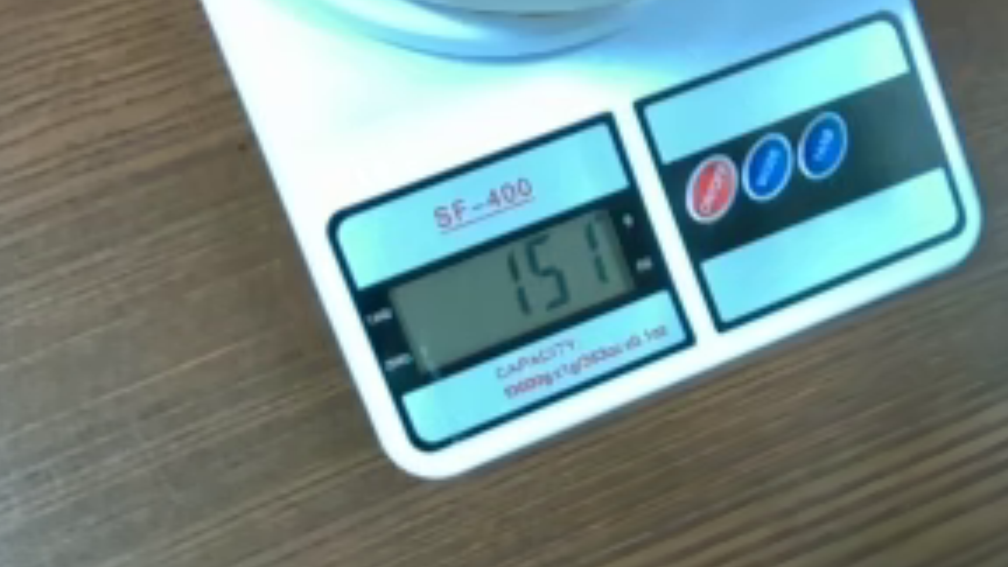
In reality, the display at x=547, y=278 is 2.0 cm wide.
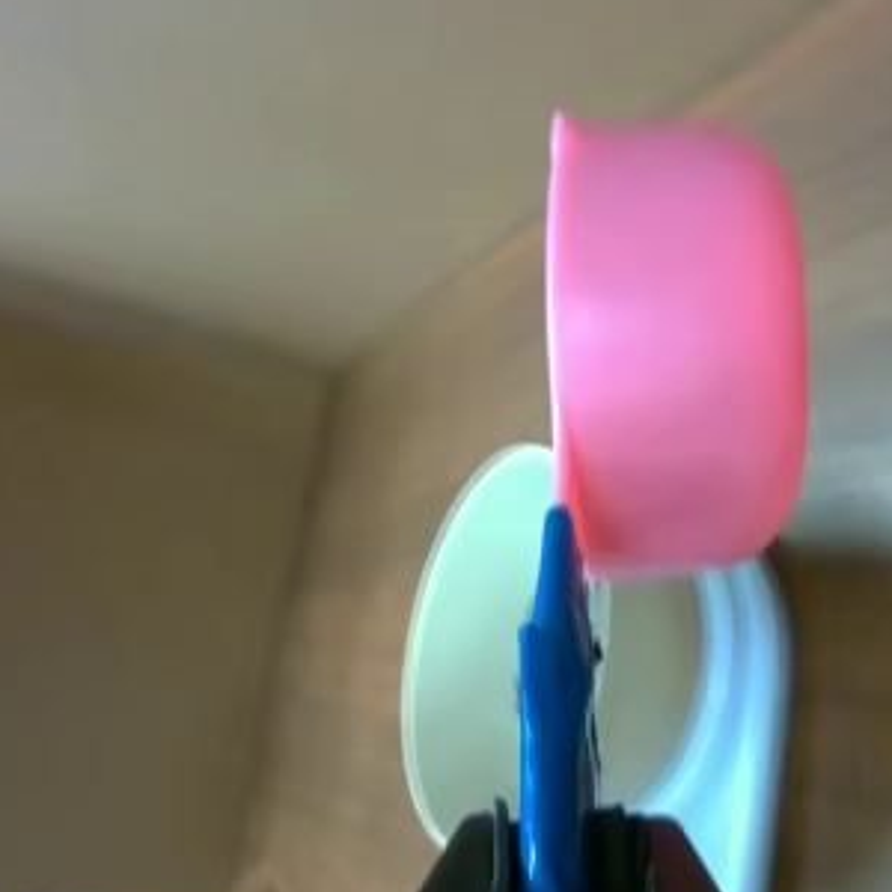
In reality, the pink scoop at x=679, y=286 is 3.5 cm wide.
